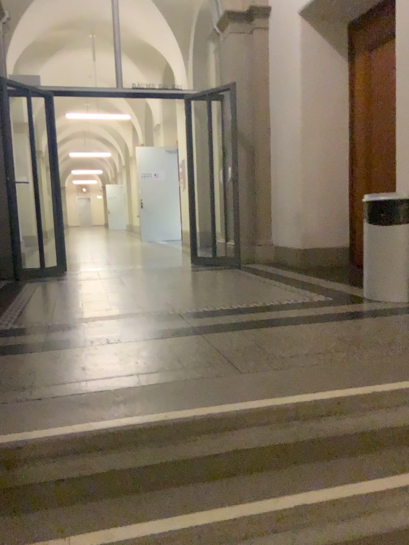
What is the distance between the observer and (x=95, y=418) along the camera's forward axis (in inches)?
62.1

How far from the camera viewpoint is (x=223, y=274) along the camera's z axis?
4805mm

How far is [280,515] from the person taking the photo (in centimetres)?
140

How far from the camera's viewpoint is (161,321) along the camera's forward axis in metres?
2.94

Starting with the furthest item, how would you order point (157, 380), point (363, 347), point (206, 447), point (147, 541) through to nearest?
point (363, 347), point (157, 380), point (206, 447), point (147, 541)

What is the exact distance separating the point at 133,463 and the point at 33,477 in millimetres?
296

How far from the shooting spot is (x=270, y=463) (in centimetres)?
160

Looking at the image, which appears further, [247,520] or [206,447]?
[206,447]

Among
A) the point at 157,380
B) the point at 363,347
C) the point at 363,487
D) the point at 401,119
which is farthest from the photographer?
the point at 401,119

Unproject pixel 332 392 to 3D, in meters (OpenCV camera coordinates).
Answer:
(0.44, 0.41, 1.72)

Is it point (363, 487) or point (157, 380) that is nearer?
point (363, 487)

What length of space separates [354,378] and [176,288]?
238 cm

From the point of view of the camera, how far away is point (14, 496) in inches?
56.3

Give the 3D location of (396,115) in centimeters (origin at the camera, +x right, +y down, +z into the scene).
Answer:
(140, -115, 362)

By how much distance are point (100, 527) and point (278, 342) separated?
51.4 inches

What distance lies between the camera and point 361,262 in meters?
3.51

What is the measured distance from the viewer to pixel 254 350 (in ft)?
7.52

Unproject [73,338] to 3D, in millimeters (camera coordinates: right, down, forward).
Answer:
(-684, 344, 2636)

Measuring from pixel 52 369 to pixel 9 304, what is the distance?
5.94ft

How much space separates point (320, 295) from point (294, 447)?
1.97 metres

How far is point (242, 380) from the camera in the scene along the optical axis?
1.88 meters

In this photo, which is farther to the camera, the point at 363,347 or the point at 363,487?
the point at 363,347

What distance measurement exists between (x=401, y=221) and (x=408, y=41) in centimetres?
129
